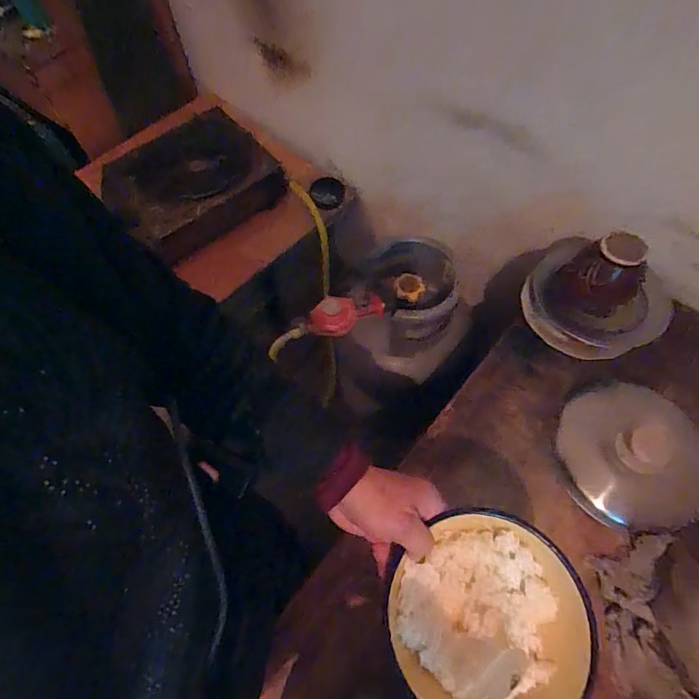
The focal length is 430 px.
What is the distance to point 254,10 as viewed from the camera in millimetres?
834

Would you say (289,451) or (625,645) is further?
(625,645)

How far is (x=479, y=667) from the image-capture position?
1.226 ft

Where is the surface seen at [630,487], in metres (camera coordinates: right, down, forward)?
(0.369, 0.182, 0.571)

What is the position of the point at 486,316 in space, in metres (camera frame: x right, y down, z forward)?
(0.259, -0.062, 0.819)

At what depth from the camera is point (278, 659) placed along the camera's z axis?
1.582 ft

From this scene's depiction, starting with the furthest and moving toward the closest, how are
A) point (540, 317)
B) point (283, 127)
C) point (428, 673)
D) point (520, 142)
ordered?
point (283, 127) → point (520, 142) → point (540, 317) → point (428, 673)

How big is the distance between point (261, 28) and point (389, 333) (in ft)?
2.203

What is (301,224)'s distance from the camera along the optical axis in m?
1.055

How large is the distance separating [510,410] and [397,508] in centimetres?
33.1

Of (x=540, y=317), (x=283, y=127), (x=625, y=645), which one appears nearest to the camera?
(x=625, y=645)

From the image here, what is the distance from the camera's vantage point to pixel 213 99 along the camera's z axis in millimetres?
1146

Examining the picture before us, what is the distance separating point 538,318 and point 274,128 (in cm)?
84.6

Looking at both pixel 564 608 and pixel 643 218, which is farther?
pixel 643 218

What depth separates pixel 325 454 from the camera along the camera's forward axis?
390 millimetres

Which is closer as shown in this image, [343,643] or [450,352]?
[343,643]

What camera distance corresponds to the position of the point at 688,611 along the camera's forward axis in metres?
0.454

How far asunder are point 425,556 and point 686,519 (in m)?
0.389

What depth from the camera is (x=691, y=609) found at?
1.488ft

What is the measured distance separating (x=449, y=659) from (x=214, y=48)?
122.4 cm

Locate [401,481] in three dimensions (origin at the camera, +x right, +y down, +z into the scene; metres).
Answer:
(0.048, 0.123, 0.397)

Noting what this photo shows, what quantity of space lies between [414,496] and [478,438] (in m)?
0.255

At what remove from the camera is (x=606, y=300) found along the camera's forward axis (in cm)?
62.4
